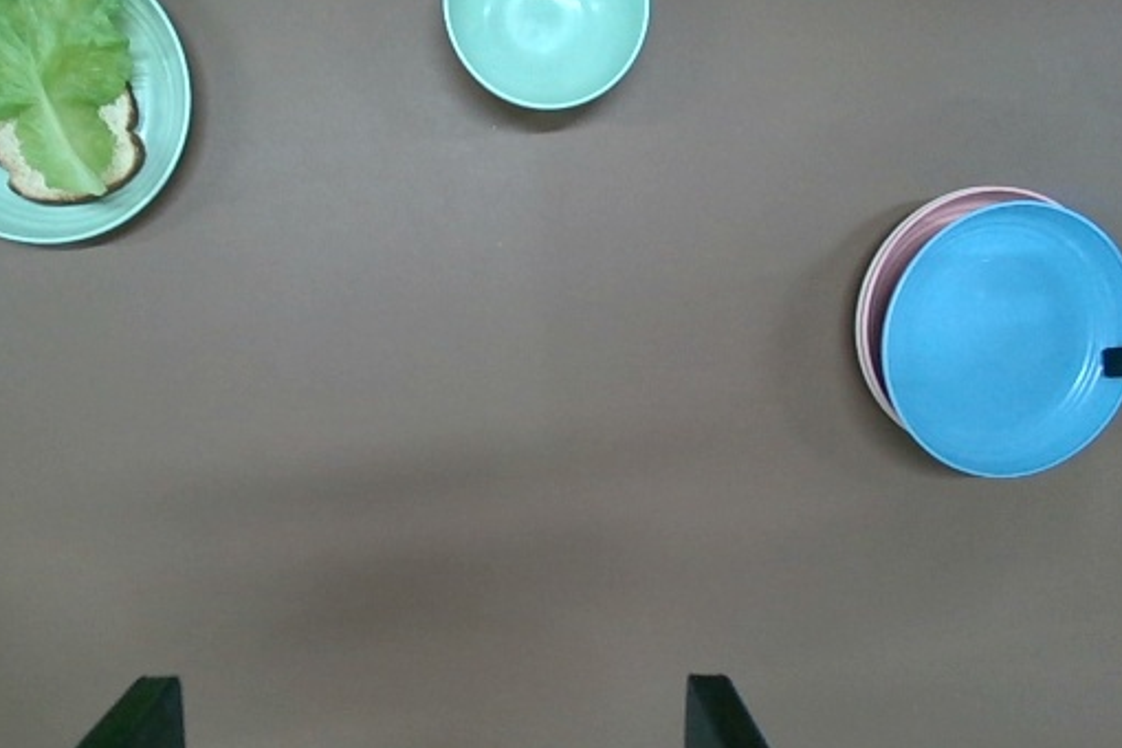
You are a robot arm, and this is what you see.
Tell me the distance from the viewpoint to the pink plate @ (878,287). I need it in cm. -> About 62.4 centimeters.
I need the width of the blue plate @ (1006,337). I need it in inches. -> 7.9 inches
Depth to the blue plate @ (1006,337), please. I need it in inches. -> Around 25.3 inches.
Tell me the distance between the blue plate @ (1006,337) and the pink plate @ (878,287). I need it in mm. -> Straight line: 115 millimeters.
